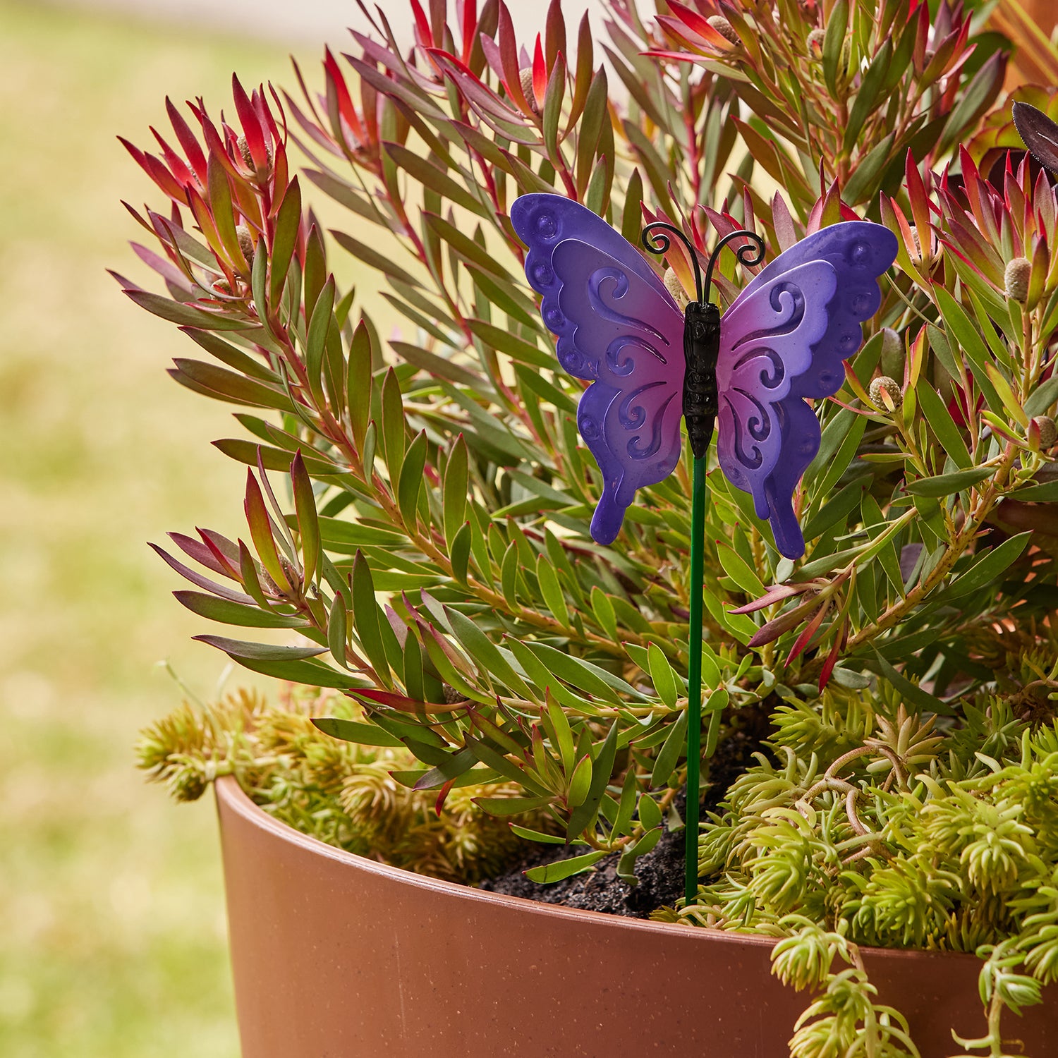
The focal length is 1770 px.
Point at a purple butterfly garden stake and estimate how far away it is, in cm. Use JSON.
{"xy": [702, 369], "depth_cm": 60.3}
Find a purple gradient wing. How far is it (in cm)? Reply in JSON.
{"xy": [609, 344], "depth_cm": 60.0}
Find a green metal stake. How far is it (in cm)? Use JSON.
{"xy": [693, 687], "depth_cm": 61.6}
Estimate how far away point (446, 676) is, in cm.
62.1
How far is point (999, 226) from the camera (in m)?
0.586
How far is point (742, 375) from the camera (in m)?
0.602
